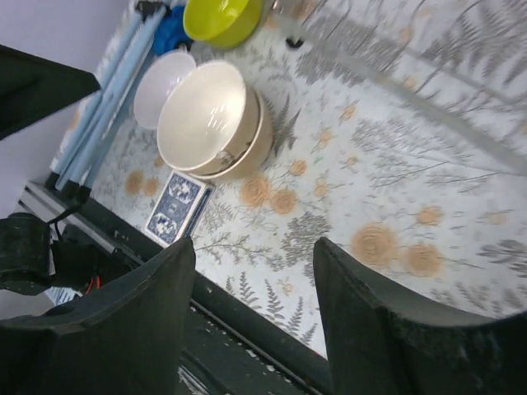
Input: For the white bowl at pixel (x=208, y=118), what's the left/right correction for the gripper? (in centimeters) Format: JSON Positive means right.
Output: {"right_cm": -5.2}
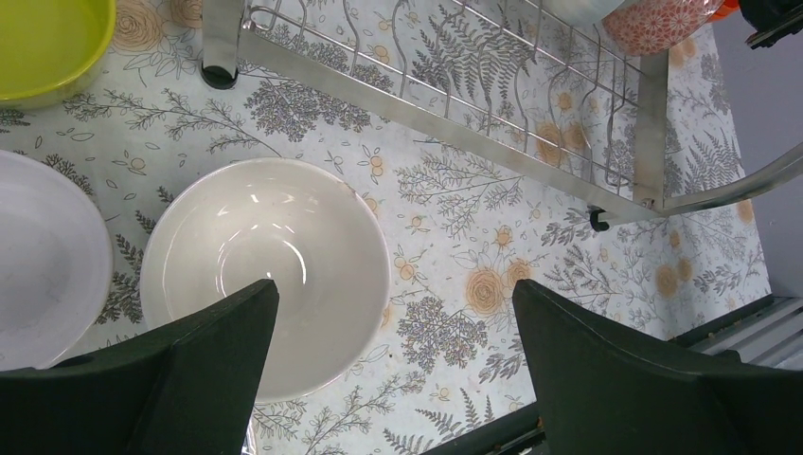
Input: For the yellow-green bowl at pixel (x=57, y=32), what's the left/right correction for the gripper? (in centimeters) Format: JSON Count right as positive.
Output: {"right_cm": -20.0}
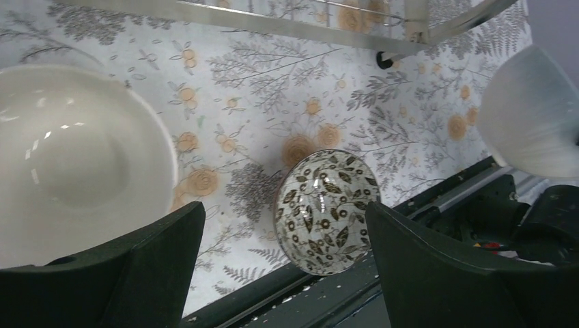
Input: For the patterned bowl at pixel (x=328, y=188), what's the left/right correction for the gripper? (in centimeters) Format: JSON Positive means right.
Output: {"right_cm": 4.3}
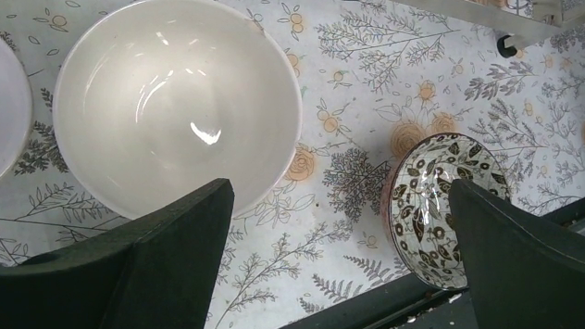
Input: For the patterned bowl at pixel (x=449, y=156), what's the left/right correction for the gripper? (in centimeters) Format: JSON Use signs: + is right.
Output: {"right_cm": 8.7}
